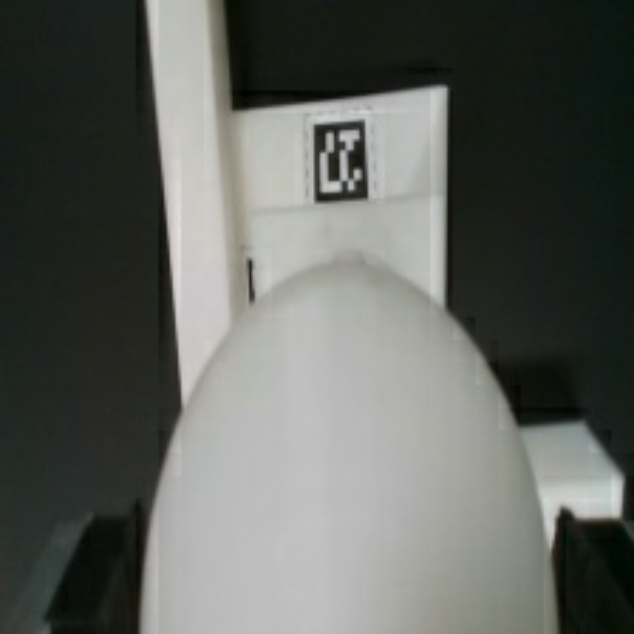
Q1. Range to the spot at pixel (24, 222)?
A1. about 0.191 m

Q2. What's the depth of the spot at pixel (380, 230) in this frame?
A2. about 0.129 m

Q3. How far does the camera sit from the spot at pixel (91, 176)?
A3. about 0.188 m

Q4. Would you say the spot at pixel (185, 476) lies more than 0.1 m from where the camera is?
A4. no

Q5. quick check: the spot at pixel (230, 222) or the spot at pixel (525, 423) closer to cam?
A5. the spot at pixel (230, 222)

Q6. How far apart, point to point, are the spot at pixel (230, 222) and the spot at pixel (24, 222)?
A6. about 0.095 m

Q7. I'm wondering how far the spot at pixel (106, 581) is from the spot at pixel (91, 176).
A7. about 0.144 m

